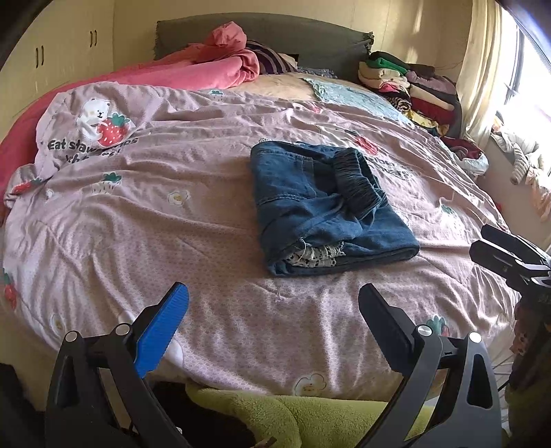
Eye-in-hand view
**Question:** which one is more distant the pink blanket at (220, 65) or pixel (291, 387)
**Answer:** the pink blanket at (220, 65)

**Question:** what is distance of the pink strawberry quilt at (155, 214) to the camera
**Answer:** 221 mm

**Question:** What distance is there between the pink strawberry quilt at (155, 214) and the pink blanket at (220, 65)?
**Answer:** 848 mm

